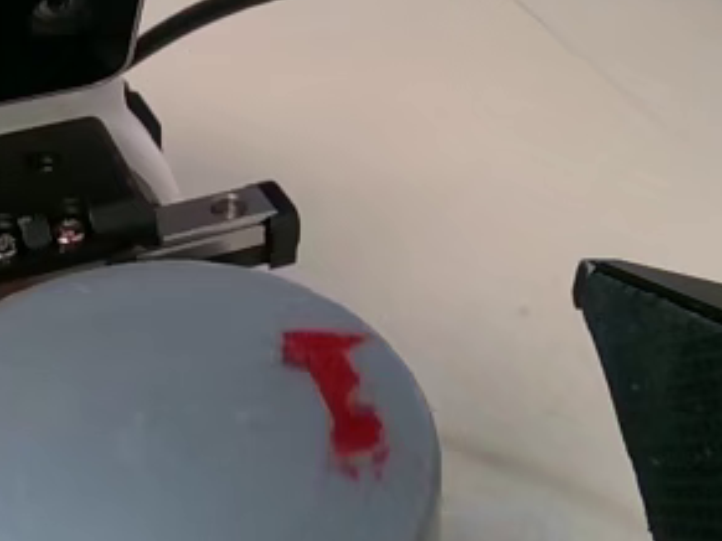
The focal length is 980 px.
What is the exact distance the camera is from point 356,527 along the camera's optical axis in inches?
2.95

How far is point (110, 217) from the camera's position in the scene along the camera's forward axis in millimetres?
138

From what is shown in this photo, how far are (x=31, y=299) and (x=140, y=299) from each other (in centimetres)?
1.1

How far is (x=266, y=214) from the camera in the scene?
15.7 centimetres

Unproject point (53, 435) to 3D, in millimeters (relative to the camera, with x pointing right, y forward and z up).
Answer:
(-23, 73, -13)

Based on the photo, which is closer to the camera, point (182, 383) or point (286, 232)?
point (182, 383)

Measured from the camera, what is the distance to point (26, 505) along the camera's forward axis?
0.238 feet

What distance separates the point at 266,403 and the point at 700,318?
3.7 cm

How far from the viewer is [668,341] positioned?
9.3cm

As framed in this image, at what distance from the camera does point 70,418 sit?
7.4 cm

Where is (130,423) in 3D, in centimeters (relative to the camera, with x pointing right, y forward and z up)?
(-1.8, 7.5, -1.2)

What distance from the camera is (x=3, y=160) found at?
0.14 m

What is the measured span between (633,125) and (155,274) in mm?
401

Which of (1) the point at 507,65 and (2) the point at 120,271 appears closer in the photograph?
(2) the point at 120,271

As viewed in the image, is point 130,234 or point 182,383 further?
point 130,234

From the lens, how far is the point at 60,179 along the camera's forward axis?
0.464 feet

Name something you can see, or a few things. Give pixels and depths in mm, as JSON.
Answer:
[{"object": "lid", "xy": [142, 522], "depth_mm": 72}]
